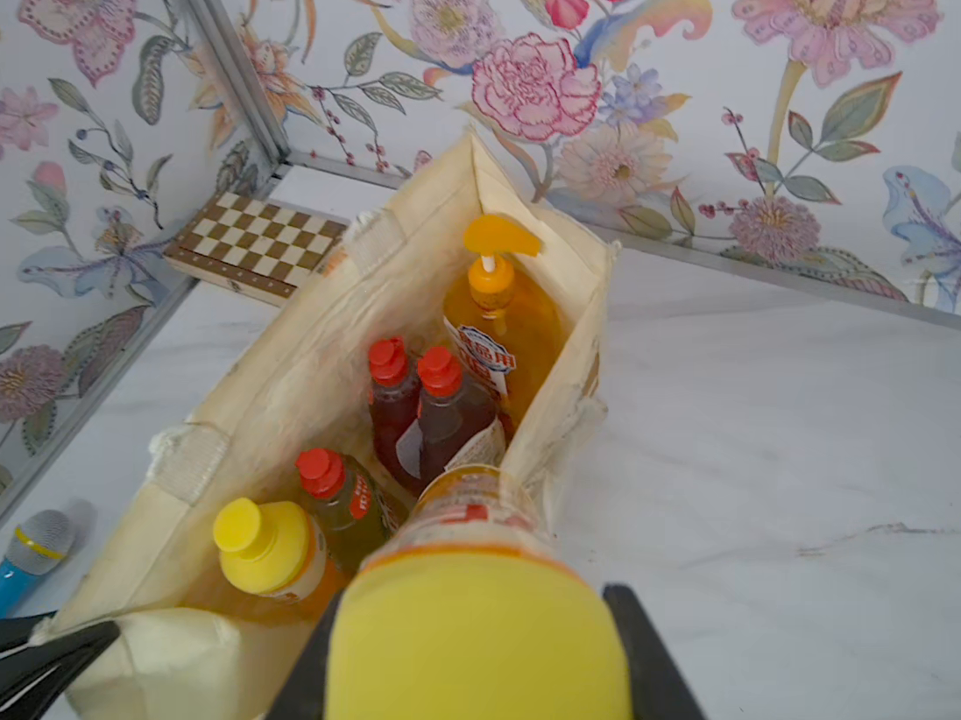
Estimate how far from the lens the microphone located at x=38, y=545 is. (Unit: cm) 56.5
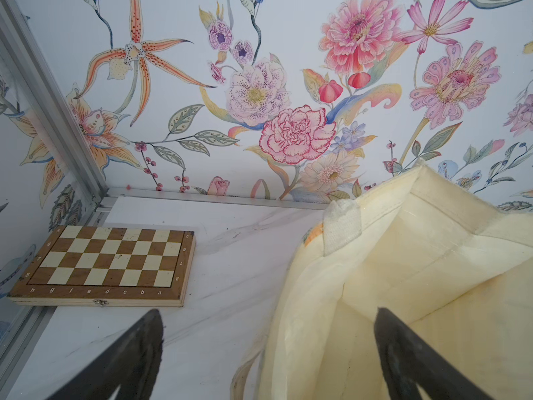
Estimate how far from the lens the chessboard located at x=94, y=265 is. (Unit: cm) 36.4
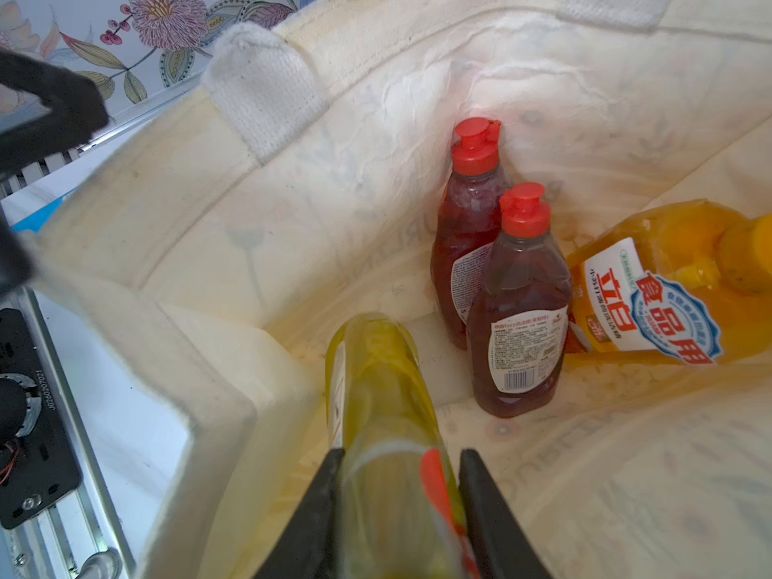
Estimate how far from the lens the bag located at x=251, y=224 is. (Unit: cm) 14.9
